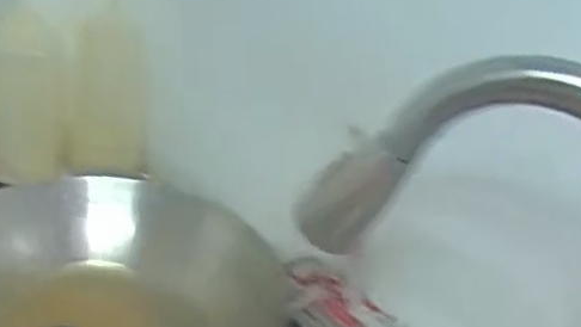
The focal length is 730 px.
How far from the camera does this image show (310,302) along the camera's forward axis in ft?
2.519

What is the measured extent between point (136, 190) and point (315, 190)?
1.347 ft

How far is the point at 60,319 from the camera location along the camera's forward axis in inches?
30.48

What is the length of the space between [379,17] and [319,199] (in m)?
0.128

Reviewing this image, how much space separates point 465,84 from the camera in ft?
1.407

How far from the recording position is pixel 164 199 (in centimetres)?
84.9

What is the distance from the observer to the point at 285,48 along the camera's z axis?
53.5cm

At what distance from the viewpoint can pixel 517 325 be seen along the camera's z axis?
0.679 m

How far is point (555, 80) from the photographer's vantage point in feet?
1.320

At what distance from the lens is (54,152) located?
902 millimetres

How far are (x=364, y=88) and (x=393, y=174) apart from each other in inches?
7.05

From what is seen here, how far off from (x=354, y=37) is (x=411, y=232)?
0.219 metres

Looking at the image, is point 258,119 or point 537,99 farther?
point 258,119

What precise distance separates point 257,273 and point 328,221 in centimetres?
30.4

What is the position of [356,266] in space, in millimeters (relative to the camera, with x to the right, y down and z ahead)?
(65, 103, 729)

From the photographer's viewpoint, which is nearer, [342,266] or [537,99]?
[537,99]

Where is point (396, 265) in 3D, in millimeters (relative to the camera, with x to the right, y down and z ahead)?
(100, 98, 706)

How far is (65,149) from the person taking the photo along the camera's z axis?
0.888m

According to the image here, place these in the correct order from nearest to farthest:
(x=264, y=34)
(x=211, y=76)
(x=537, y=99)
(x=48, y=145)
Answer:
(x=537, y=99) < (x=264, y=34) < (x=211, y=76) < (x=48, y=145)

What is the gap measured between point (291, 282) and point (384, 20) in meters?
0.358

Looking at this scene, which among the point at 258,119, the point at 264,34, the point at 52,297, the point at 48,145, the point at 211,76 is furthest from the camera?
the point at 48,145

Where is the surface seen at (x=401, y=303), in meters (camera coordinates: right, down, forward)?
(0.109, 0.139, 0.730)

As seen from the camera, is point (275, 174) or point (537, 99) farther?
point (275, 174)
